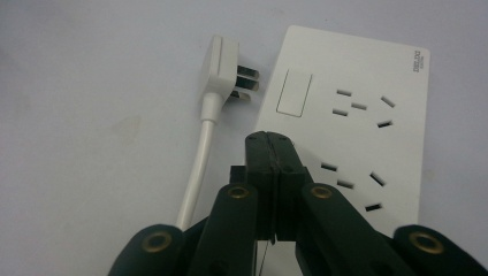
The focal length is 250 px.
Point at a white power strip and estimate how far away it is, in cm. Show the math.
Location: (344, 104)
Opposite edges: (259, 116), (422, 144)
Apparent span = √((422 - 259)² + (144 - 116)²) = 165 px
Real span ≈ 8.4 cm
Depth = focal length × real span / apparent span = 250 × 8.4 / 165 = 12.7 cm
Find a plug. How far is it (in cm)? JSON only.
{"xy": [225, 76], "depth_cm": 13.9}
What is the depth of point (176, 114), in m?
0.172
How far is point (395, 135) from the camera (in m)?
0.127
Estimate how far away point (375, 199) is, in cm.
11.7
